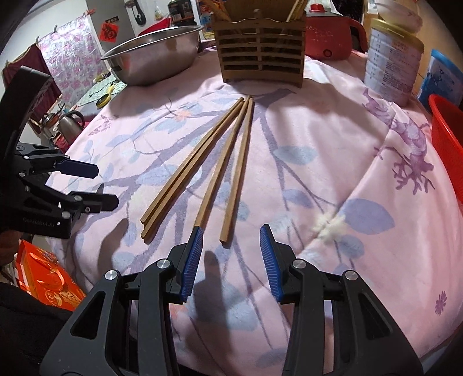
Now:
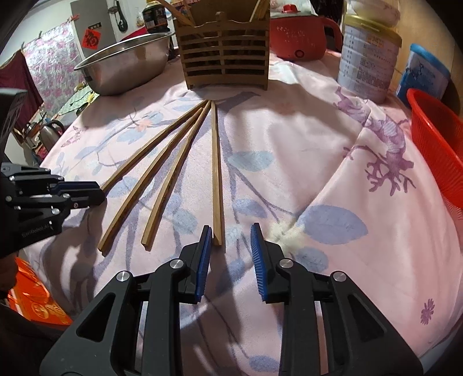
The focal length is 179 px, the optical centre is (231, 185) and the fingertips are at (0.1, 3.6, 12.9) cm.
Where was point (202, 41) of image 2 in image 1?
[239, 37]
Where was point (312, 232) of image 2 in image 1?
[351, 222]
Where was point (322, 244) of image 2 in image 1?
[359, 233]
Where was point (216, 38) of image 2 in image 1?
[254, 35]
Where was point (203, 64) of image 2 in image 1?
[240, 59]
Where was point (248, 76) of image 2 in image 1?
[284, 74]
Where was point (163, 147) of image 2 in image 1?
[207, 137]
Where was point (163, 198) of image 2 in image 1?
[214, 187]
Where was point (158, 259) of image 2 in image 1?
[210, 245]
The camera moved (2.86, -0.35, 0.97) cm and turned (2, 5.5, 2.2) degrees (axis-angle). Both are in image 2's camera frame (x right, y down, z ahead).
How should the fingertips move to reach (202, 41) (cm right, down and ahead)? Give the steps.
In image 1: (239, 37)
Lens distortion: too large to triangulate
Estimated depth ~ 20.2 cm
Right of the camera ~ -4.5 cm
Down from the camera ~ -21.7 cm
Offset = (right, down, depth) - fingertips = (-4.5, -21.7, 20.2) - (0.1, 3.6, 12.9) = (-4.6, -25.3, 7.3) cm
Would closing now pinch that exact spot? no
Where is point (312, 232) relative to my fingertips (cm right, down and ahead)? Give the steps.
In image 1: (351, 222)
Lens distortion: too large to triangulate
Estimated depth ~ 12.2 cm
Right of the camera ~ 6.1 cm
Down from the camera ~ 3.6 cm
Offset = (right, down, depth) - fingertips = (6.1, 3.6, 12.2) - (0.1, 3.6, 12.9) = (6.0, 0.0, -0.7) cm
Would closing now pinch that exact spot? no
